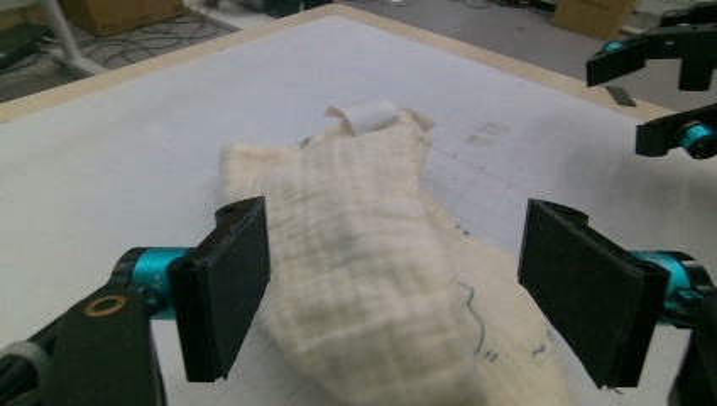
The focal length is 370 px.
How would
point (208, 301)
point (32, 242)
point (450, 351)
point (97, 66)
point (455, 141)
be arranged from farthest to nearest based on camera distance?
point (97, 66) > point (455, 141) > point (32, 242) > point (450, 351) > point (208, 301)

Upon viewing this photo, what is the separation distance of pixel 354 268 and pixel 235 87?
0.913 feet

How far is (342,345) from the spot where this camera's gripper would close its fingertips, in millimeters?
46

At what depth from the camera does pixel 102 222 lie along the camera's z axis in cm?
21.9

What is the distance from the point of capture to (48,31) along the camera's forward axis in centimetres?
176.0

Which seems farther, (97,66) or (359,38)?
(97,66)

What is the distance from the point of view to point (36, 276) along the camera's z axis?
0.624 ft

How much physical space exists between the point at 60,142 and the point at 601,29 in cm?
317.0

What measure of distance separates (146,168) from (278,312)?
0.18 meters

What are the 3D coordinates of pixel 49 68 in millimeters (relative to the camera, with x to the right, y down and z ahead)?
(-1359, -592, 1603)

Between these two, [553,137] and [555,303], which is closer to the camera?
[555,303]

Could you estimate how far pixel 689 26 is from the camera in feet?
0.83

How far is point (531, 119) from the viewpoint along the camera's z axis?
1.169 ft

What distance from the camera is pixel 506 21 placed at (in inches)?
102.65

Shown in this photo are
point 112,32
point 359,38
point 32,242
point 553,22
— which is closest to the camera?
point 32,242

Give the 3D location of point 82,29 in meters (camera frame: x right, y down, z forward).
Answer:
(-1.441, -0.903, 1.895)

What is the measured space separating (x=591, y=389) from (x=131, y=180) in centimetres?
29.4

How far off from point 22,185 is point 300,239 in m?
0.21

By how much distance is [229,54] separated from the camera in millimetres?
400

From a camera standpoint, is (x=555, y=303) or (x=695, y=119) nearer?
(x=555, y=303)

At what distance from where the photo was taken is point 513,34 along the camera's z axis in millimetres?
2406

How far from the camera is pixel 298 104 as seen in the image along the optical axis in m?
0.34

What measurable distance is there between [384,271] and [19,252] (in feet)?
0.68

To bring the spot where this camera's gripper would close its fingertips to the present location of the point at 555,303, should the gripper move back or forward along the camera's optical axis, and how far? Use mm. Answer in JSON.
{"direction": "back", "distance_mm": 27}

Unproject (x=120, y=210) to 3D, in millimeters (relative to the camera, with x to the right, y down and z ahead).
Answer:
(-148, 5, 227)

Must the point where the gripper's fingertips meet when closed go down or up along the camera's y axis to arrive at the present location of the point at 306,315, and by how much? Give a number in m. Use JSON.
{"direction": "down", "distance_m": 0.034}

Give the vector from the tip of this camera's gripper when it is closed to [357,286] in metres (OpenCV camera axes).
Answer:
(-0.010, 0.023, 0.019)
